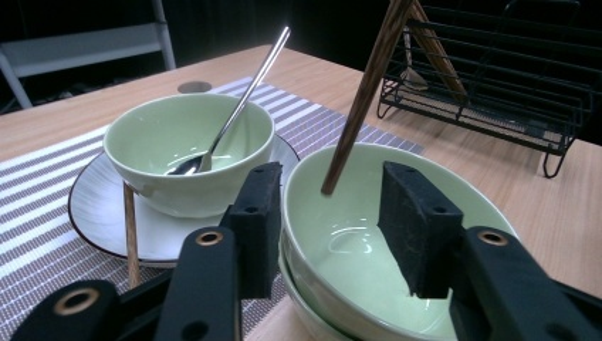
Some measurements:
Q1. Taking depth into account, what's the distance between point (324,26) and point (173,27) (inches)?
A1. Roughly 47.2 inches

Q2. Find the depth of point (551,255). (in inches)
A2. Roughly 9.7 inches

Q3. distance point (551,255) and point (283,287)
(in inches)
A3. Roughly 8.5 inches

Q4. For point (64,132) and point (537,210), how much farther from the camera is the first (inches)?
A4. Roughly 2.4 inches

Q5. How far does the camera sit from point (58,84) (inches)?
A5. Roughly 70.0 inches

